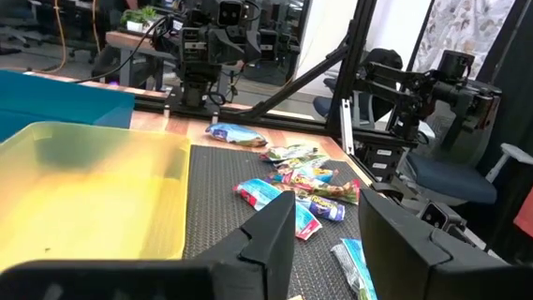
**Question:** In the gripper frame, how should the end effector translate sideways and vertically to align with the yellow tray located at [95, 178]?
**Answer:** Left: 290 millimeters; down: 116 millimeters.

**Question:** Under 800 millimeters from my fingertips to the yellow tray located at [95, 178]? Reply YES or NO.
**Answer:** YES.

